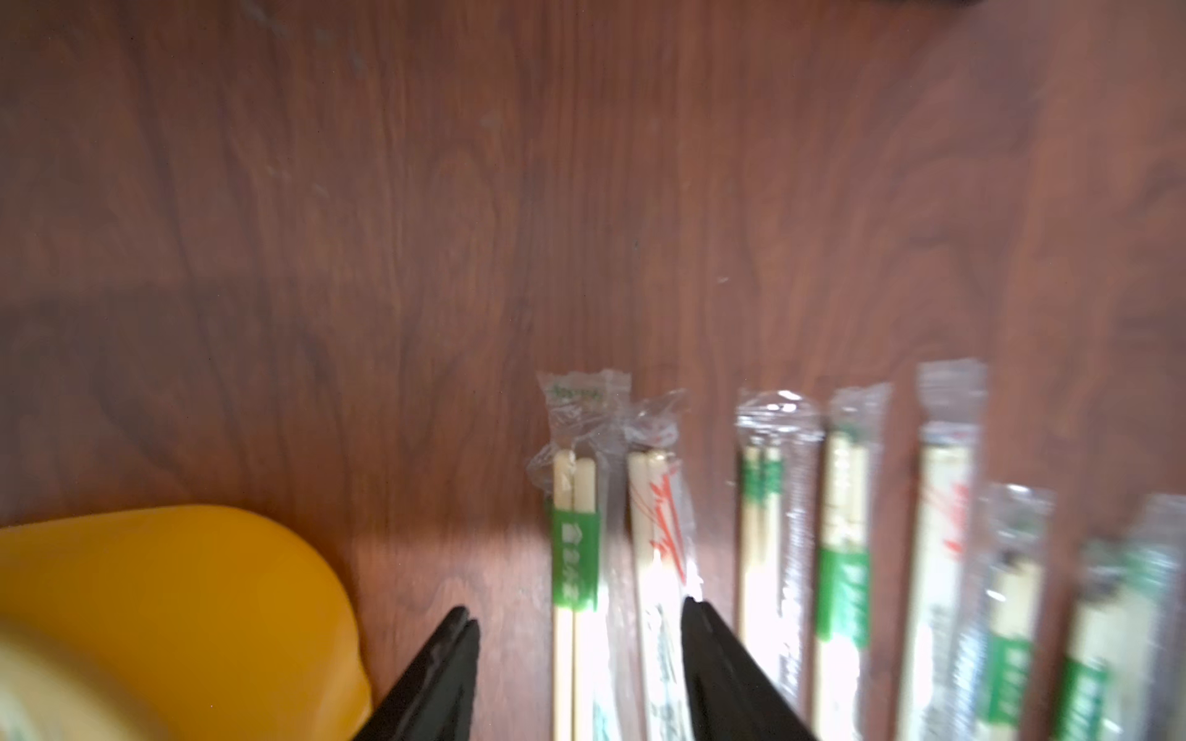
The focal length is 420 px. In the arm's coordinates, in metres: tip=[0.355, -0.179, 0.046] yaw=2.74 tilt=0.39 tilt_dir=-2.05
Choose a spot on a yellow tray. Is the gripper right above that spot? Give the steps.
Yellow tray: at (160, 609)
Where the gripper would land: (583, 549)
Error right in the picture ≈ -0.089 m
Error up in the picture ≈ 0.006 m, after correcting for the viewing angle (in raw pixels, the point is below the landing spot)
Picture right, in the arm's axes = (cos(yaw), sin(yaw)) = (cos(2.74), sin(2.74)) = (-0.920, 0.391)
Picture up, in the arm's axes = (-sin(yaw), cos(yaw)) = (-0.391, -0.920)
Move = error right * picture right + error up * picture up = -0.089 * (-0.920, 0.391) + 0.006 * (-0.391, -0.920) = (0.080, -0.040) m
New position = tip + move = (0.355, -0.179) + (0.080, -0.040) = (0.435, -0.219) m
Distance to move = sqrt(0.080^2 + (-0.040)^2) = 0.089 m
Lined up (within 0.02 m)? 0.089 >= 0.02, so no
